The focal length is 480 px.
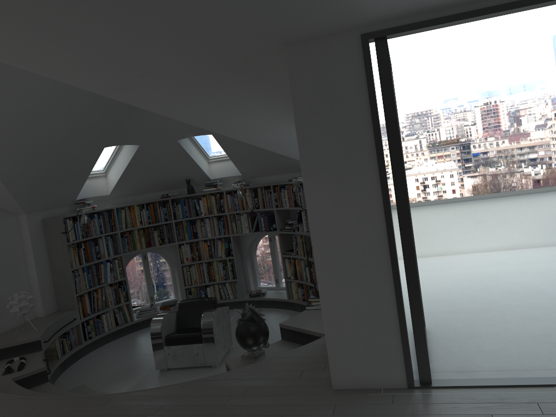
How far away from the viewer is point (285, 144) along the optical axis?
4814mm

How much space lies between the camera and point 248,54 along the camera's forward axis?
339 centimetres

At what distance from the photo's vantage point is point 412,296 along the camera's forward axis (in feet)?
10.7

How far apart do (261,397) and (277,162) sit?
4454 mm

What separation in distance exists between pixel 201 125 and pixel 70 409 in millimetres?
2551

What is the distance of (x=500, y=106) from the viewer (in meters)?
17.7

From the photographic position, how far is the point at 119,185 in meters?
7.78

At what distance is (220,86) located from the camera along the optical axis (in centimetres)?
377

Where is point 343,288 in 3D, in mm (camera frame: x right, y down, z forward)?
(455, 654, 3348)

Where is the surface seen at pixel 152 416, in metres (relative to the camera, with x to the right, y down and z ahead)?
(-0.90, 1.58, 3.43)

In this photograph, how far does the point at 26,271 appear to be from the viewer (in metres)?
6.75

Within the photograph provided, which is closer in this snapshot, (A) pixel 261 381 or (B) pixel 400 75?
(A) pixel 261 381

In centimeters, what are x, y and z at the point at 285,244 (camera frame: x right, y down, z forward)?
(13, 81, 775)

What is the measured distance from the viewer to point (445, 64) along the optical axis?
1854cm

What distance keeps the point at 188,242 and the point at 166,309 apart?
1166 millimetres

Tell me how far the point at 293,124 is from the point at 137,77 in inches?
57.5

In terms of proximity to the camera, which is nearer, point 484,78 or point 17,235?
point 17,235

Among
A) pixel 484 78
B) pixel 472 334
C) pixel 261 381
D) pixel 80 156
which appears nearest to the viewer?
pixel 261 381

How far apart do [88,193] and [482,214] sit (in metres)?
5.92

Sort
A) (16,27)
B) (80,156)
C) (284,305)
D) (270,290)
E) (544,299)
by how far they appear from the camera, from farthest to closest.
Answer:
(270,290) > (284,305) > (80,156) > (544,299) > (16,27)

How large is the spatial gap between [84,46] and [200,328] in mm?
4078

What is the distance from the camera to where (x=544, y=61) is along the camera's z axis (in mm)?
16590

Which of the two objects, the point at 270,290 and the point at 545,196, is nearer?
the point at 545,196
